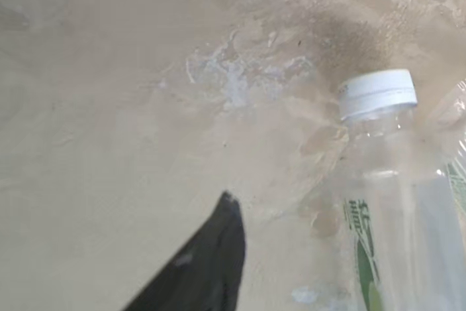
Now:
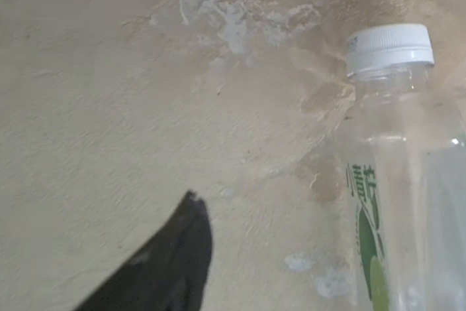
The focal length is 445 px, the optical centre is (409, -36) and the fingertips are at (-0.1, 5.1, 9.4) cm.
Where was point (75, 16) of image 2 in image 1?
[94, 85]
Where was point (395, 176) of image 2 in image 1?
[387, 208]
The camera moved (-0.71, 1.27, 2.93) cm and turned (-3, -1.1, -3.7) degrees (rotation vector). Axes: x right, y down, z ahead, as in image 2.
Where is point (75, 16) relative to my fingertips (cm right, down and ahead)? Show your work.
Same point in image 1: (94, 85)
Lens distortion: small
With the camera's turn undone = (94, 85) rotated by (3, 1.1, 3.7) degrees = (104, 39)
Shift in x = 104 - 75 = 29 px
Pixels from centre = 104 - 409 = -305 px
Depth = (focal length * move right - pixels from centre * move ahead) / shift = (445 * (-0.71) - (-305) * 2.93) / 29 = (-315.95 - (-893.65)) / 29 = 577.7 / 29 = 19.9 cm
Right of the camera = (x - centre x) * depth / focal length = (75 - 409) * 19.9 / 445 = -14.9 cm
Down from the camera = (y - centre y) * depth / focal length = (16 - (-36)) * 19.9 / 445 = 2.3 cm
Offset = (right, down, depth) - fingertips = (-14.9, 2.3, 19.9) - (-0.1, 5.1, 9.4) = (-14.8, -2.8, 10.5) cm
Between the fingers? no
